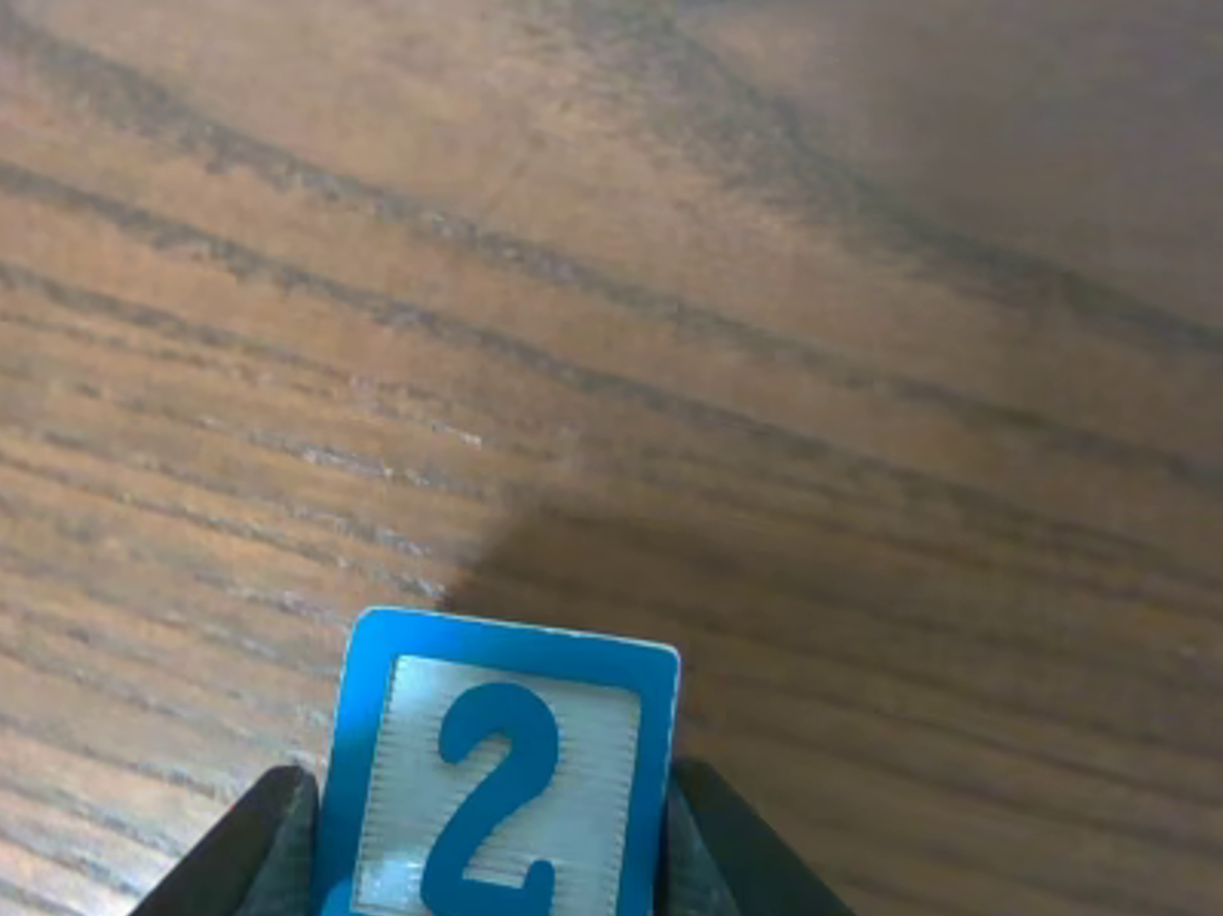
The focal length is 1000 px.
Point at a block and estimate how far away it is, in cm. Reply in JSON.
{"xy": [491, 807], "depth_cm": 8.3}
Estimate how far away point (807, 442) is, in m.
0.12
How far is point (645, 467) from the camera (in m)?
0.12
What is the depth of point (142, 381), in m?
0.13
